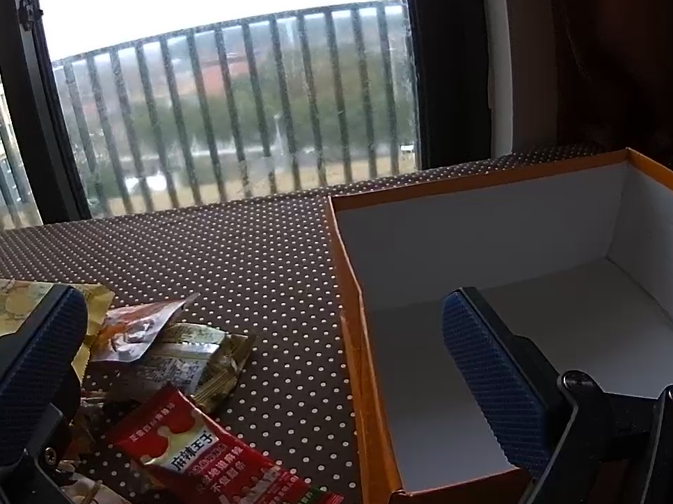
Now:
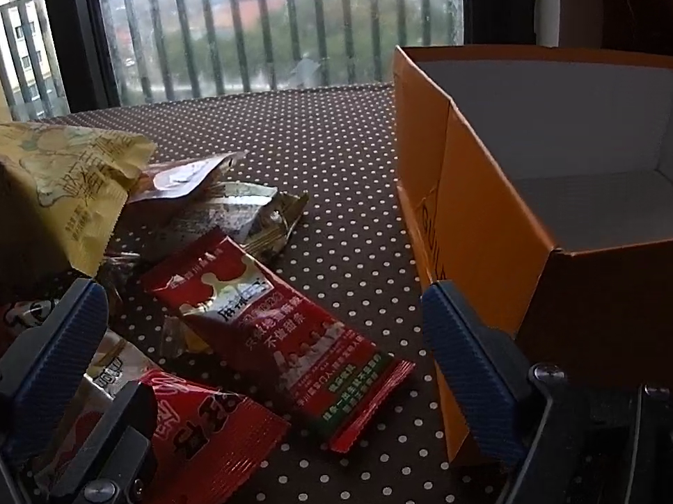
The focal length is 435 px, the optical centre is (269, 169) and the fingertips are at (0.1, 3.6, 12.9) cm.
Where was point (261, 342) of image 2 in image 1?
[208, 487]
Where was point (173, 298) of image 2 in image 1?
[134, 450]
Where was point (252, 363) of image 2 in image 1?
out of view
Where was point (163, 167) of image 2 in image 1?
[121, 317]
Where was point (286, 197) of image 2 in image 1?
[235, 339]
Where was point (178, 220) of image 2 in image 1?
[138, 367]
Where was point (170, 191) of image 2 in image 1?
[126, 353]
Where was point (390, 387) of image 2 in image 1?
out of view
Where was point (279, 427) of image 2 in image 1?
out of view
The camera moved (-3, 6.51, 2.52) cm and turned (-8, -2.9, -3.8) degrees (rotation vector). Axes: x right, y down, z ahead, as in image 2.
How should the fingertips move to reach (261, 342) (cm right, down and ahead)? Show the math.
In image 1: (208, 487)
Lens distortion: too large to triangulate
Estimated depth ≈ 18.9 cm
Right of the camera ≈ -0.4 cm
Down from the camera ≈ 7.9 cm
Offset = (right, down, depth) − fingertips = (-0.4, 7.9, 18.9) − (0.1, 3.6, 12.9) = (-0.5, 4.3, 6.0) cm
Between the fingers? no
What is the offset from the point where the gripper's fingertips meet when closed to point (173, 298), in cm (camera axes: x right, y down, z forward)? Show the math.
In image 1: (134, 450)
Lens distortion: too large to triangulate
Estimated depth ≈ 21.0 cm
Right of the camera ≈ -4.9 cm
Down from the camera ≈ 6.5 cm
Offset = (right, down, depth) − fingertips = (-4.9, 6.5, 21.0) − (0.1, 3.6, 12.9) = (-5.0, 2.9, 8.1) cm
Between the fingers? no
